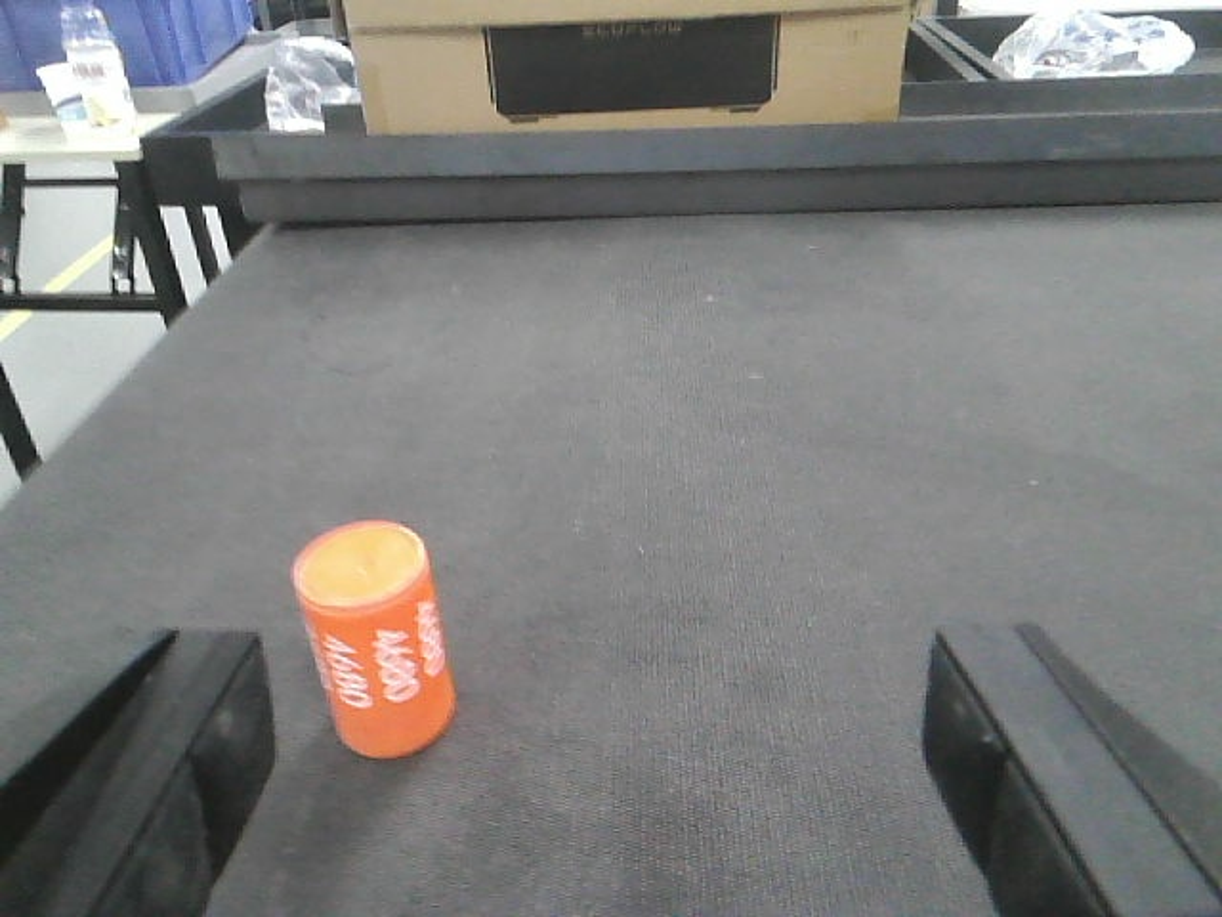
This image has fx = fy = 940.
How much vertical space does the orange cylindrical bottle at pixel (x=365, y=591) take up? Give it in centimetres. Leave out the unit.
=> 8.1
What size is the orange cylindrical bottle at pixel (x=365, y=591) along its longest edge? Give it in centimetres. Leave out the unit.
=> 9.0
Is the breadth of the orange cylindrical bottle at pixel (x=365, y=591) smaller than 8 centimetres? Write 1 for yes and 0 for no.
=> 1
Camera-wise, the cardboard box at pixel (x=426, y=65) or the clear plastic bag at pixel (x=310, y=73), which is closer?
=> cardboard box
